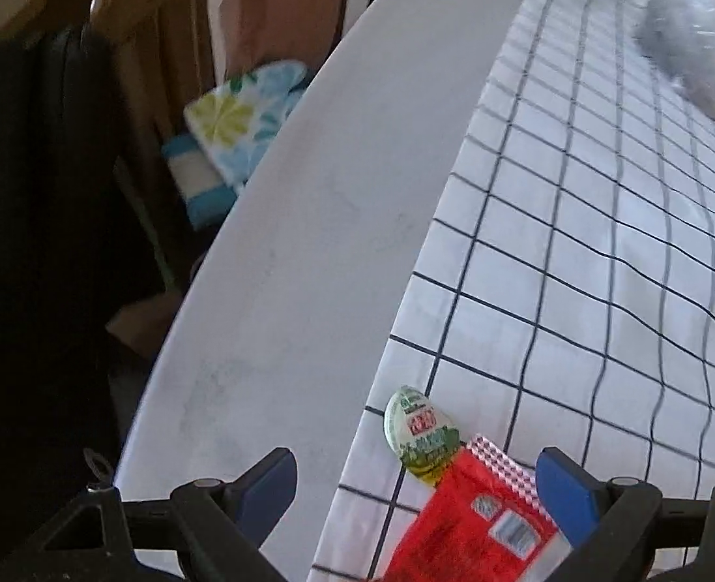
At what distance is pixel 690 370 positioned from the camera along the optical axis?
0.892ft

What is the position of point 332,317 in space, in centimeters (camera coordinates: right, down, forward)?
(-1.3, 1.3, 24.5)

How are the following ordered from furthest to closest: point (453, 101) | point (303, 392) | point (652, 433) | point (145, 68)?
point (145, 68) > point (453, 101) > point (652, 433) > point (303, 392)

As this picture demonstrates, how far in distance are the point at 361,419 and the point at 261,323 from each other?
68 mm

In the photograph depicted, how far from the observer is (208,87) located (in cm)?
57.2

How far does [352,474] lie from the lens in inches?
8.34

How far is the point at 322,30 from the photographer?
587 millimetres

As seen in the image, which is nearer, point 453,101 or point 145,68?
point 453,101

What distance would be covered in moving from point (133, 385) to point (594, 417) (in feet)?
1.52

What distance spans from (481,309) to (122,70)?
0.39 metres

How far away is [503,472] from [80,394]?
1.327ft

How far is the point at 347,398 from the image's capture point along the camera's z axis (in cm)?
22.8

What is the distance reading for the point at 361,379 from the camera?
233mm

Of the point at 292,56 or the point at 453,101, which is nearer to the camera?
the point at 453,101

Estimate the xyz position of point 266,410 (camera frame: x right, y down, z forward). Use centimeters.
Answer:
(-4.3, 5.4, 21.9)

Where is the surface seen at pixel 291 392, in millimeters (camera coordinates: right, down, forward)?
(-31, 47, 225)

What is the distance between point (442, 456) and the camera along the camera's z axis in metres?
0.21

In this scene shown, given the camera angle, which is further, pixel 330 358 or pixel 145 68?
pixel 145 68

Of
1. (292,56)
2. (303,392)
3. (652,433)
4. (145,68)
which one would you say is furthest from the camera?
(292,56)

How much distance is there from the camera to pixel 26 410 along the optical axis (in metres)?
0.34

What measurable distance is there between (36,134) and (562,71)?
1.586 feet

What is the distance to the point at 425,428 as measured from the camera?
211mm

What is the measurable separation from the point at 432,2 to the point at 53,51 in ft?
1.17
